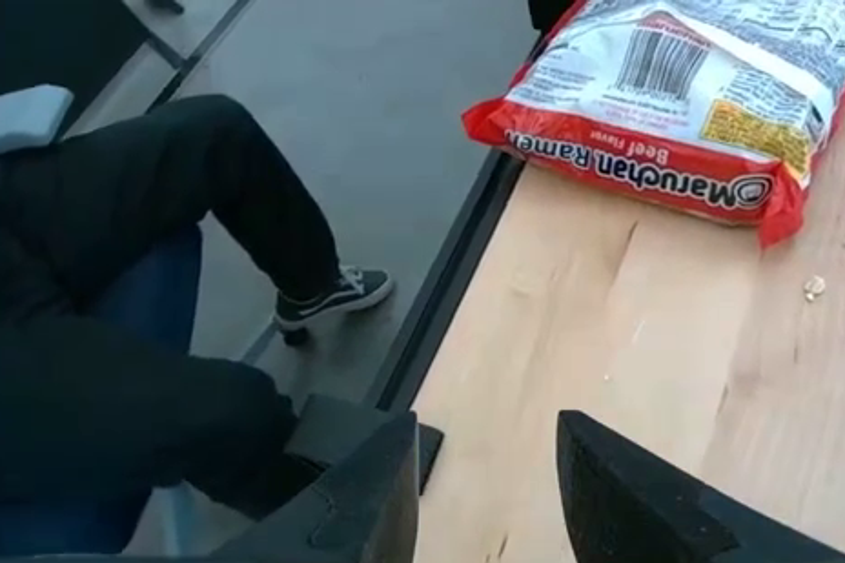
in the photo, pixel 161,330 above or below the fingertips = above
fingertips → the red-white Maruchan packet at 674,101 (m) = 0.162
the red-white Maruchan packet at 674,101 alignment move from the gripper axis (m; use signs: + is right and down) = (0.075, -0.059)
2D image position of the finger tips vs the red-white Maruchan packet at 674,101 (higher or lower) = lower
